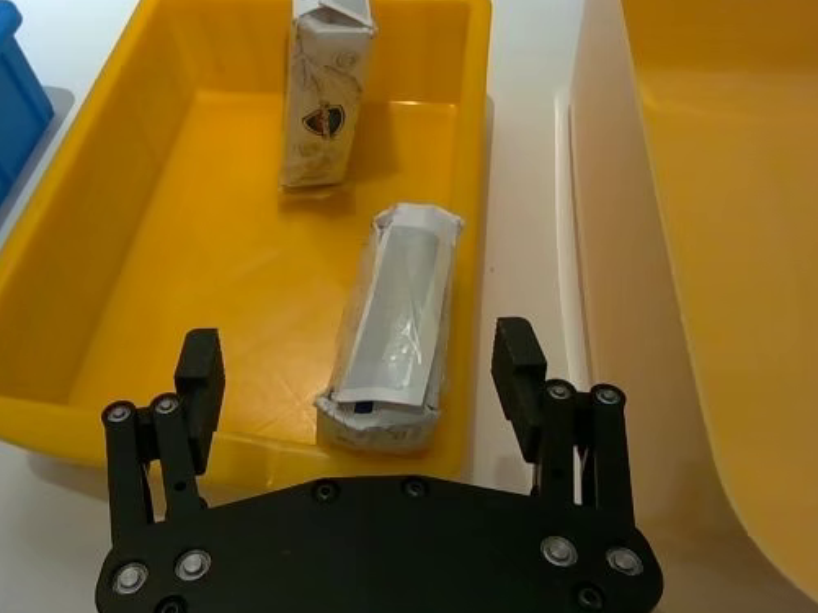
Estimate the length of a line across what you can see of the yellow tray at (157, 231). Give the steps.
Real span ≈ 17.5 cm
Opposite edges: (20, 219), (478, 247)
Span in the image = √((478 − 20)² + (247 − 219)²) = 459 px
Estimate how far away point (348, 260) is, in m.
0.309
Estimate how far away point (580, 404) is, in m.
0.153
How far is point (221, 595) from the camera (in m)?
0.102
